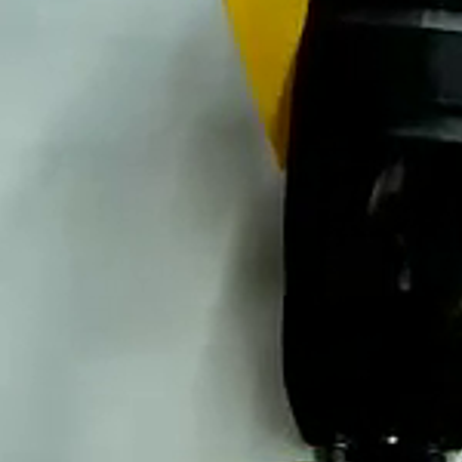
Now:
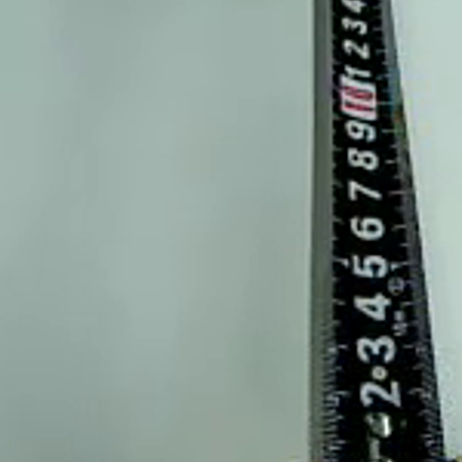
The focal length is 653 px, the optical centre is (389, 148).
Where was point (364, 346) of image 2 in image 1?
out of view
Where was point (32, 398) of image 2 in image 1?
out of view
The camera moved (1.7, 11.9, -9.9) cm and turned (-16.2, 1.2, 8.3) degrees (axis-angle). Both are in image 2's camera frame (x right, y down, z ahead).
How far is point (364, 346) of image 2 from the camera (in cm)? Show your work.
In image 1: out of view, so can't triangulate
Depth ≈ 13.1 cm
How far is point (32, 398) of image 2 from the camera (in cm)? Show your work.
In image 1: out of view, so can't triangulate
Depth ≈ 13.3 cm
